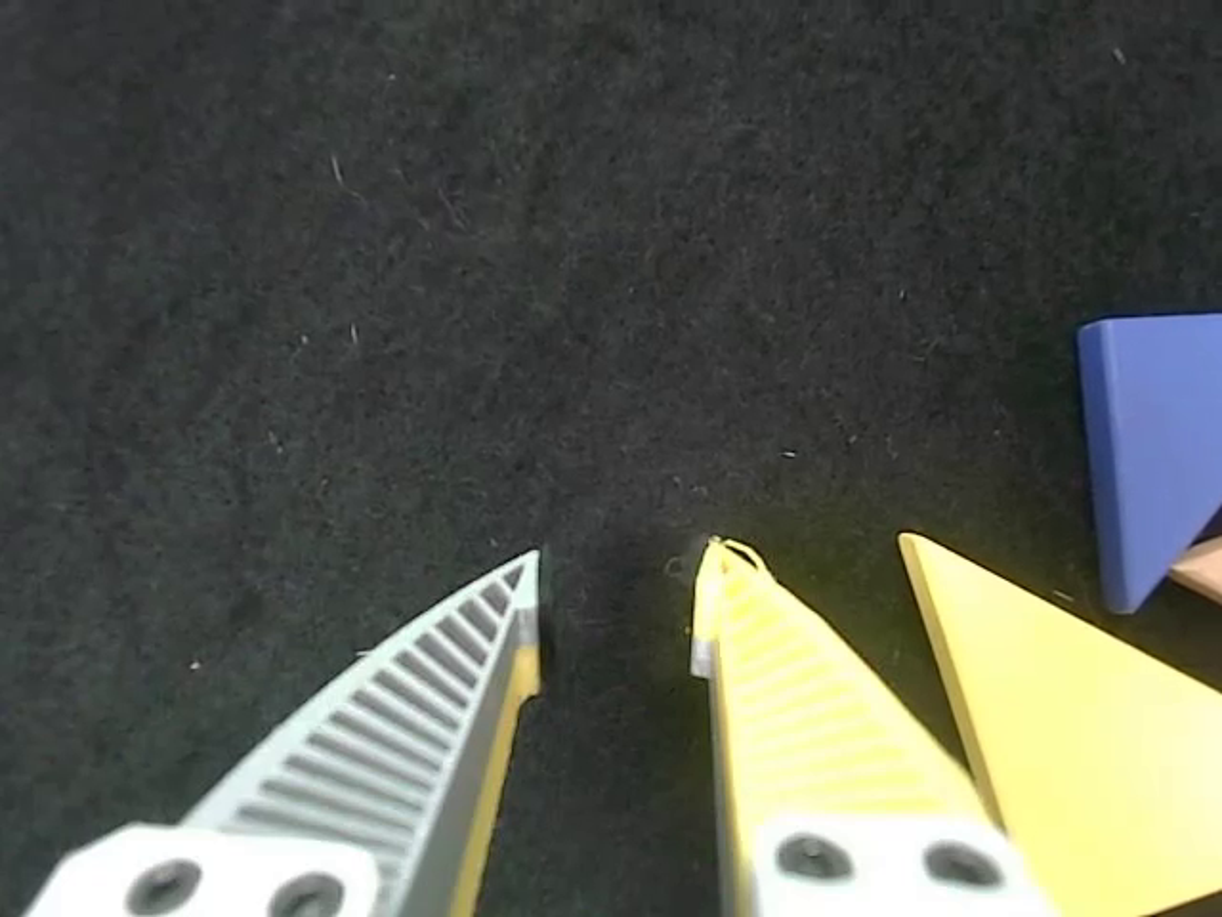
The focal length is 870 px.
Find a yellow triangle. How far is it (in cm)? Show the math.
Location: (1070, 726)
Opposite edges: (965, 745), (1183, 674)
Size in the image = sqrt((1183 - 965)**2 + (745 - 674)**2) = 229 px
Physical size ~ 3.7 cm
Distance from the camera = focal length * physical size / size in the image = 870 * 3.7 / 229 = 14.1 cm
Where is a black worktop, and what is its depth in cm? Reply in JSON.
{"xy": [384, 287], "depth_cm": 14.4}
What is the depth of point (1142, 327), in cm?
14.3
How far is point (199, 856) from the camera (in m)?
0.071
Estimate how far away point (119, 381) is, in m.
0.142
